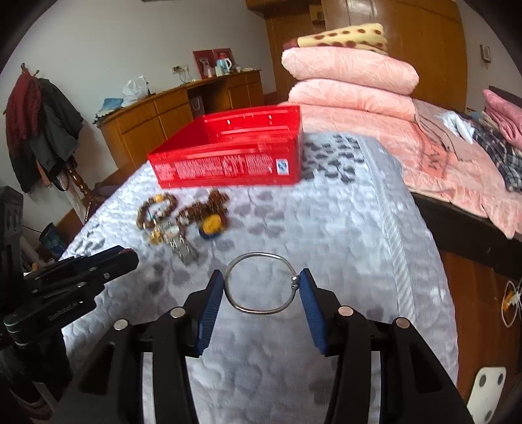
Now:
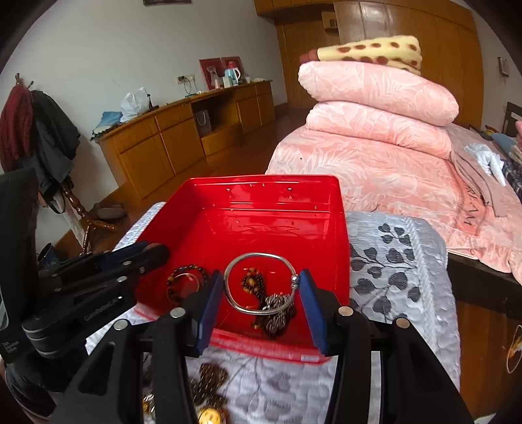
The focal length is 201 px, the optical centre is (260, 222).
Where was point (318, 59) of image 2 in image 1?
[298, 45]
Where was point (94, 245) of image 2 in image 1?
hidden
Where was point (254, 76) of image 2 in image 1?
[244, 66]
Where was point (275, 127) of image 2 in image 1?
hidden
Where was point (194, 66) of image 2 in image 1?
[188, 57]
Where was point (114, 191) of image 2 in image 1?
[114, 172]
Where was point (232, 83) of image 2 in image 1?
[224, 72]
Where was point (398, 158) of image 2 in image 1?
[365, 118]
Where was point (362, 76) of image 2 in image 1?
[333, 57]
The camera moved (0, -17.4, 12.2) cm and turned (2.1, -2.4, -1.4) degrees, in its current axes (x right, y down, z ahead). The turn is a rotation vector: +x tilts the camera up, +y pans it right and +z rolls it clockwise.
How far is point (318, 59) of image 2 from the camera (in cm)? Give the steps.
Same point in image 1: (298, 45)
Lens distortion: too large to triangulate
Estimated depth ≈ 58.9 cm
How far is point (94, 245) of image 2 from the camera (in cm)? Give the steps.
Same point in image 1: hidden, so can't triangulate
Estimated depth ≈ 115.9 cm
